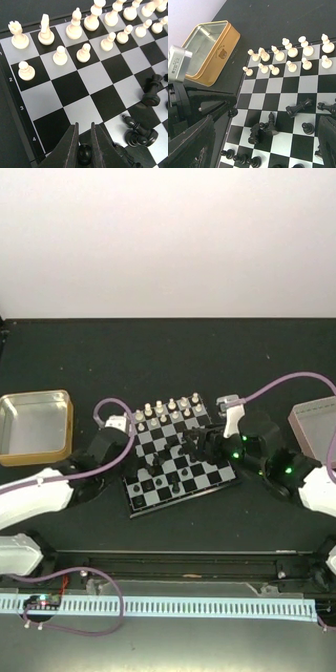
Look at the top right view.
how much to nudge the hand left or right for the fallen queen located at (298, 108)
4.9 centimetres to the right
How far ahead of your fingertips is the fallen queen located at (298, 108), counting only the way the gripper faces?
11.9 centimetres
